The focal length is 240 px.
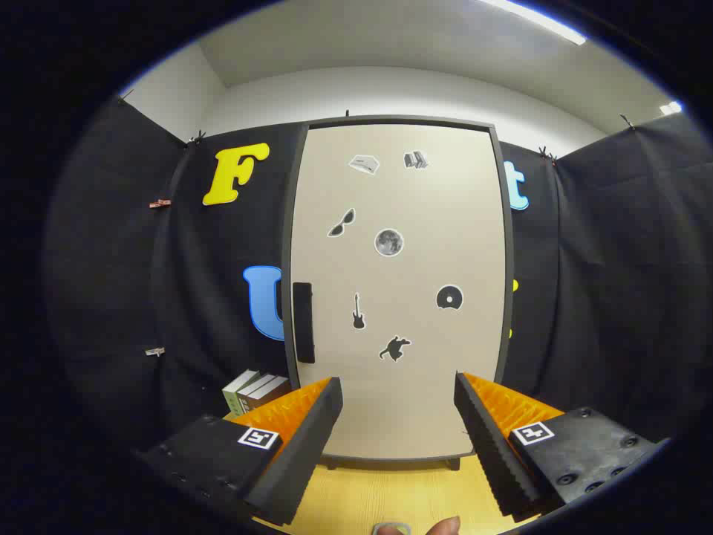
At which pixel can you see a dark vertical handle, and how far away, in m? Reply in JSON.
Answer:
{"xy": [303, 321], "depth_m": 0.360}

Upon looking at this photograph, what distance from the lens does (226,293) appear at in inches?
32.22

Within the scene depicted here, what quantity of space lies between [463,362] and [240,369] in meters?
0.841

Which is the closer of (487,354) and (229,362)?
(487,354)

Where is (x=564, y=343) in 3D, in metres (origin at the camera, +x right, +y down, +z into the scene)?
(0.966, 0.414, 0.782)

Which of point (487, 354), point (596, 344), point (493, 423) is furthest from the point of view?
point (596, 344)

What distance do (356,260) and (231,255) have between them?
0.652 m

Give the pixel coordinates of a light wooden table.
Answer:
(376,498)

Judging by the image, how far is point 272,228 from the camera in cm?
83.3

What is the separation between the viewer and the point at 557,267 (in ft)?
2.911

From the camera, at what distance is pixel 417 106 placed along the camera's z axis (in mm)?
900

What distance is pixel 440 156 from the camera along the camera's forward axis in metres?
0.362

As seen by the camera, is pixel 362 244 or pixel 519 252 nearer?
pixel 362 244

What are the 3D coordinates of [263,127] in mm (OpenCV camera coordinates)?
(-451, -712, 862)

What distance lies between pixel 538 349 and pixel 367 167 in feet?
3.919

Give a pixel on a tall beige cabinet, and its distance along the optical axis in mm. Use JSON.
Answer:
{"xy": [394, 290], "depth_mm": 365}

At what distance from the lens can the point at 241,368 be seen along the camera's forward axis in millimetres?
806

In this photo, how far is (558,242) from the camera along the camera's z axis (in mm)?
889

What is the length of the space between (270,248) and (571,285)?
130.7cm

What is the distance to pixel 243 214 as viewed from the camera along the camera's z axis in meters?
0.836
